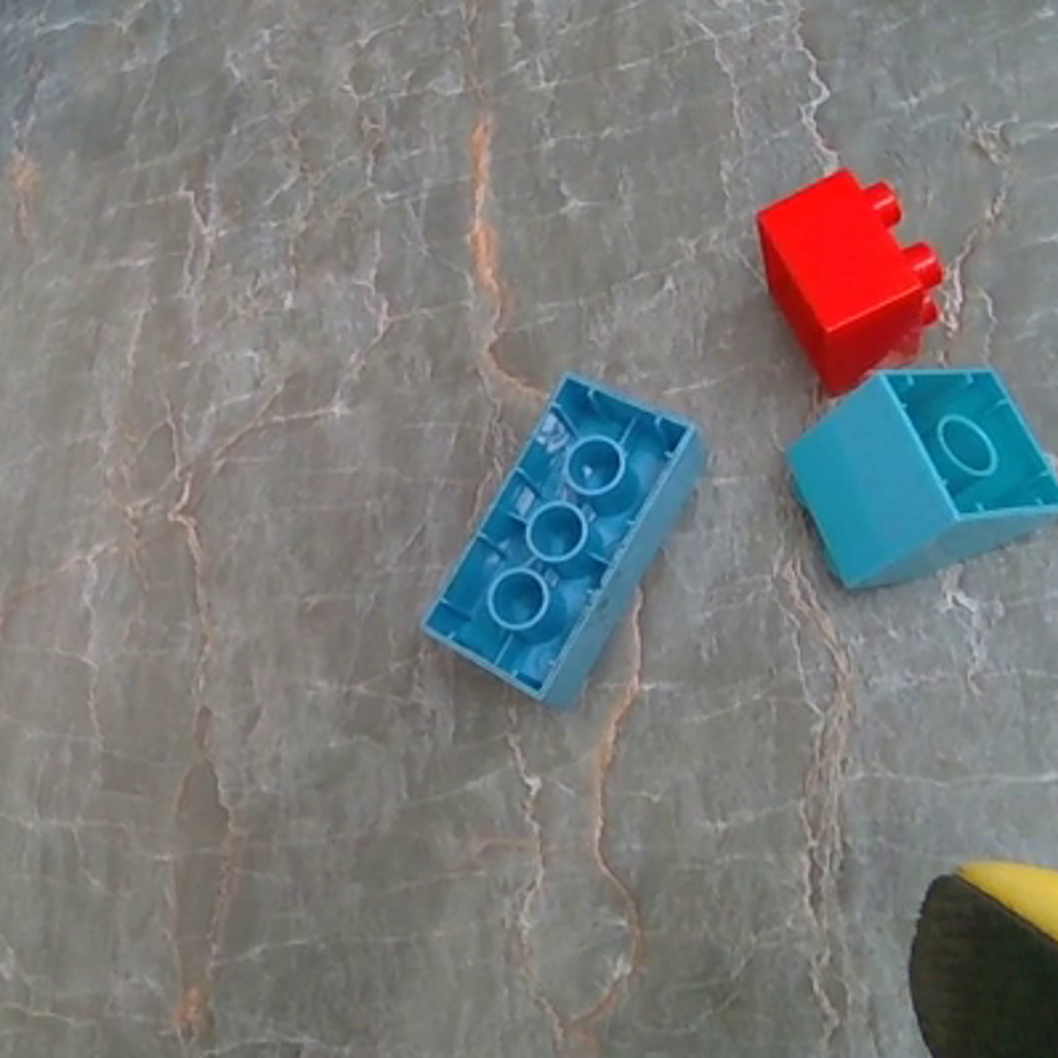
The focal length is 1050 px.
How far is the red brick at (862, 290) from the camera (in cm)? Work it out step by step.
Real size ≈ 3.8 cm
Edges: (805, 187), (897, 352)
Size in pixels = √((897 - 805)² + (352 - 187)²) = 189 px
Depth = focal length × real size / size in pixels = 1050 × 3.8 / 189 = 21.1 cm
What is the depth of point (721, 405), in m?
0.23
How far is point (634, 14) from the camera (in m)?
0.27
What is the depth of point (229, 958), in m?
0.24
